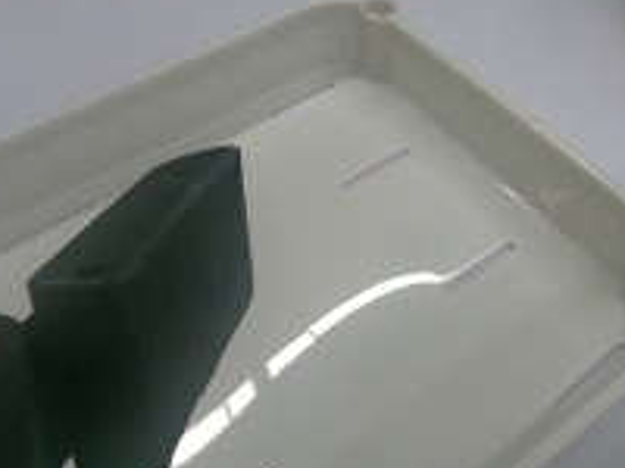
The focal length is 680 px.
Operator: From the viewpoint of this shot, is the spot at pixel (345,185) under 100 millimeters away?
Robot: no
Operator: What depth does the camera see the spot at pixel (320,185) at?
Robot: roughly 283 millimeters
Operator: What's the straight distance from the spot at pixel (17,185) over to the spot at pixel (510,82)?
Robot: roughly 212 millimeters
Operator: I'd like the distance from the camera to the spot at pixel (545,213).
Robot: roughly 259 millimeters
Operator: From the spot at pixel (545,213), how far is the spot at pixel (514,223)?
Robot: roughly 13 millimeters
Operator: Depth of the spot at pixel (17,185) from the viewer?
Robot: roughly 277 millimeters
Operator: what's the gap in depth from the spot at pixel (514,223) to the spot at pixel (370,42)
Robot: roughly 41 millimeters
